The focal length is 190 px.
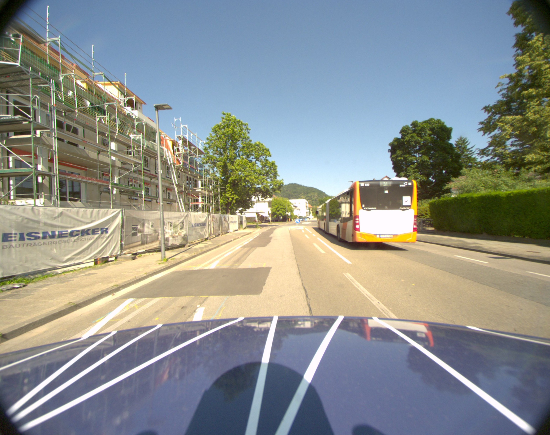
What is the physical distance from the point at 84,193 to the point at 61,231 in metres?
9.71

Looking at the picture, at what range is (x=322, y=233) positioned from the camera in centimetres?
1867

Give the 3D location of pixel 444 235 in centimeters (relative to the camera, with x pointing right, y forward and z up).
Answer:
(1146, 1315, -104)

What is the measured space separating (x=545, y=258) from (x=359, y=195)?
20.3ft

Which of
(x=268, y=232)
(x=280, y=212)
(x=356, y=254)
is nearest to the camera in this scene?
(x=356, y=254)

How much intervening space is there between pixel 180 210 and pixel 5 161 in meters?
15.3

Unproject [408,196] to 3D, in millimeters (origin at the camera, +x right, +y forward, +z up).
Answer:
(4995, 7308, 868)

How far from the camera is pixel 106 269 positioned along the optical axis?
678 cm

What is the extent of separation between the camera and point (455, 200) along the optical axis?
11.9 meters

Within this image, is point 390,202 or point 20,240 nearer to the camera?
point 20,240

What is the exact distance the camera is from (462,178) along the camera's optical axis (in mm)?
12531

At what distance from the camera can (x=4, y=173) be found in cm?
797

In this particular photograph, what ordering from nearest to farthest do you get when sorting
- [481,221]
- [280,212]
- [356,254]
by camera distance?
[356,254]
[481,221]
[280,212]

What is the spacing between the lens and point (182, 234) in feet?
34.3

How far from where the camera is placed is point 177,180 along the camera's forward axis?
76.2 feet

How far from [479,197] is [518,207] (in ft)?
6.33

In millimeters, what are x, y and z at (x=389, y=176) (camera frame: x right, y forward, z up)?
(28450, 48368, 10811)

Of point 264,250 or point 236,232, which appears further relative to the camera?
point 236,232

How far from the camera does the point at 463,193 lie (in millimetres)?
12004

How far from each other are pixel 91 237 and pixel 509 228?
17.6 meters

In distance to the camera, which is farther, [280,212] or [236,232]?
[280,212]

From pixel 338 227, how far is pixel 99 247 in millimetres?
10876

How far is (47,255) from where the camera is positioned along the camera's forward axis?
5417 millimetres
